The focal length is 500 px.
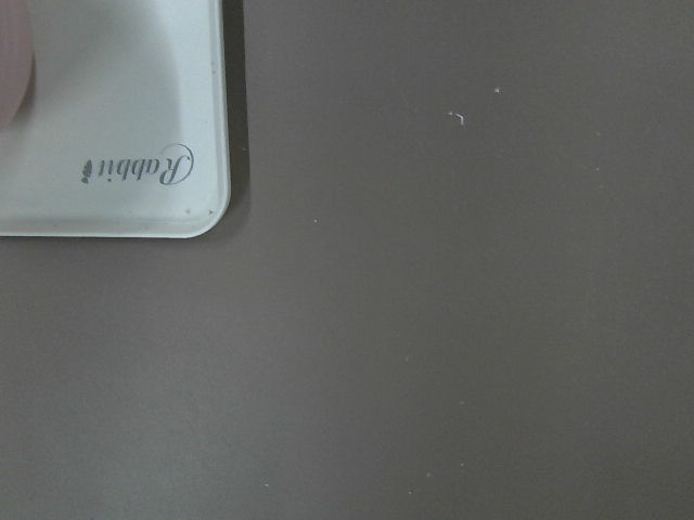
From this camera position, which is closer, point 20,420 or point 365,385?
point 365,385

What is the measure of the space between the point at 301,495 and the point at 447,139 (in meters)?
0.277

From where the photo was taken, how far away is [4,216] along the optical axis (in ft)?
1.237

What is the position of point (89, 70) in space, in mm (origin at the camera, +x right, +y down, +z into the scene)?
(-176, -131, 344)

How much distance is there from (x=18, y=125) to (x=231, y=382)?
24.2cm

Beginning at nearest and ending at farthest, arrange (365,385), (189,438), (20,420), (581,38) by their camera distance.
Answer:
(581,38) → (365,385) → (189,438) → (20,420)

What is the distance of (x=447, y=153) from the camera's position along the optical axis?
311 millimetres

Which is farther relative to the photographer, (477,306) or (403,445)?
(403,445)

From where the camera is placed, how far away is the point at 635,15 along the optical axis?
27.7 centimetres

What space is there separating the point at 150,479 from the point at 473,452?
25.4 cm

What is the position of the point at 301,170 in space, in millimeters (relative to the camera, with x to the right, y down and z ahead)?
(-30, -61, 331)

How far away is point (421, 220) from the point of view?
32.2cm

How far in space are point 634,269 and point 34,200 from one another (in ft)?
1.354

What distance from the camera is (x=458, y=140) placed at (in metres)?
0.309

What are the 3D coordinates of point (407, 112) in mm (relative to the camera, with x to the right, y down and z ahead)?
(37, -93, 311)

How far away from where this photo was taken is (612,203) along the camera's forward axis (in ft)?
0.978

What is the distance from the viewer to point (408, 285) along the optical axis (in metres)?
0.332

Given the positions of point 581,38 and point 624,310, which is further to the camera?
point 624,310

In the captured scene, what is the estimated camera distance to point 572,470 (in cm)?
33.4

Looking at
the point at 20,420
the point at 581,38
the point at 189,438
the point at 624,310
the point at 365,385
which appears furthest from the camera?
the point at 20,420

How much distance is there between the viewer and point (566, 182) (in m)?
0.301

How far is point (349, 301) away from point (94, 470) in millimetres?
263

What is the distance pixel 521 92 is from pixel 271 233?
18.0 centimetres
